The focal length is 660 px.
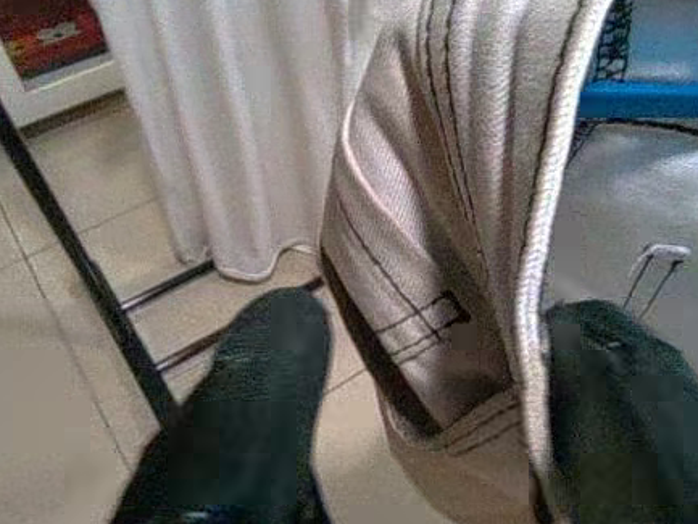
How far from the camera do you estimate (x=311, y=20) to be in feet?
2.48

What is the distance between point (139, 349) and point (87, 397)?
10.0 cm

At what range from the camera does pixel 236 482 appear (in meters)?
0.06

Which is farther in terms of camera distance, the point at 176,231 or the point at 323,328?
the point at 176,231

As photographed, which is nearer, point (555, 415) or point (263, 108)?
point (555, 415)

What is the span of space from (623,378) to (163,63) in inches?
33.32

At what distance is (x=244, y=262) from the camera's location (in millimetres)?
1069

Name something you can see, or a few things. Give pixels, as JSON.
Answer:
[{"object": "waistband", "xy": [457, 210]}]

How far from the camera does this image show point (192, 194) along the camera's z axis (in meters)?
1.01

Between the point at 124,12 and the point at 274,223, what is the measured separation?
36.6 centimetres

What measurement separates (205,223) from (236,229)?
0.05 meters

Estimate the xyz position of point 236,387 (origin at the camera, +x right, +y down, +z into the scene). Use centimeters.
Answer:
(-1.2, 1.4, 7.2)

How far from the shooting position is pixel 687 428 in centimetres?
6.3

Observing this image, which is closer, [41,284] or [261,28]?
[261,28]

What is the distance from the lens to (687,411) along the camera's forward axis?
0.211 feet

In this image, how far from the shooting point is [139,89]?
0.87m

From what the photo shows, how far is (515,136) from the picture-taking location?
0.304 feet

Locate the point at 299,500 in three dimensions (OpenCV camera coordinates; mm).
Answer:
(-5, 26, 70)
